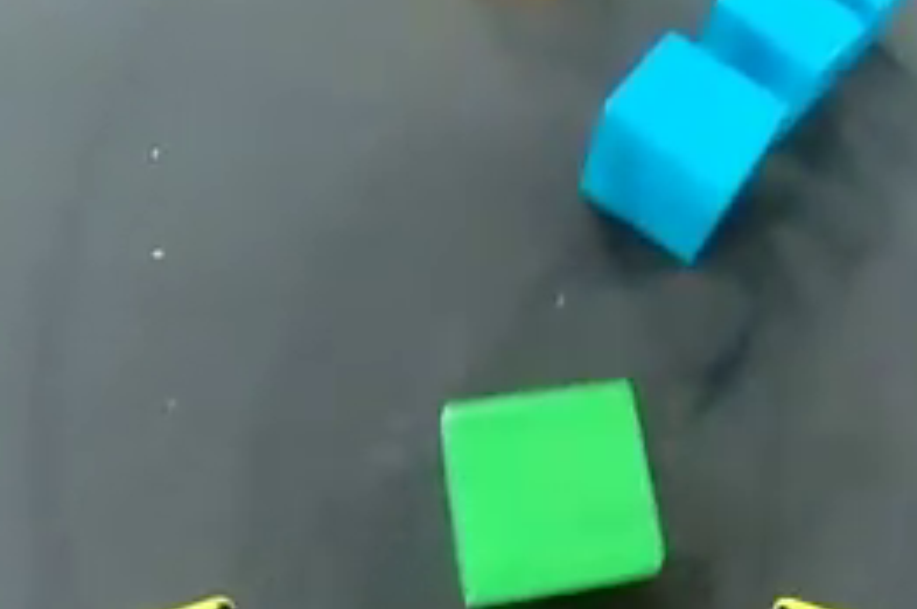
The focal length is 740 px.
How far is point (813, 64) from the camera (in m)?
0.149
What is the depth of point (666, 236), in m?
0.154
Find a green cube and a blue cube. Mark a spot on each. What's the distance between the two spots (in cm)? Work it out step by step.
Green cube: pixel (551, 491), depth ≈ 10.9 cm
Blue cube: pixel (684, 134), depth ≈ 13.6 cm
Offset across the image ≈ 6.8 cm
Depth offset = 13.6 - 10.9 = 2.7 cm
Distance = sqrt(offset across the image^2 + depth offset^2) = sqrt(6.8^2 + 2.7^2) = 7.3 cm
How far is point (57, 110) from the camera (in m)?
0.158
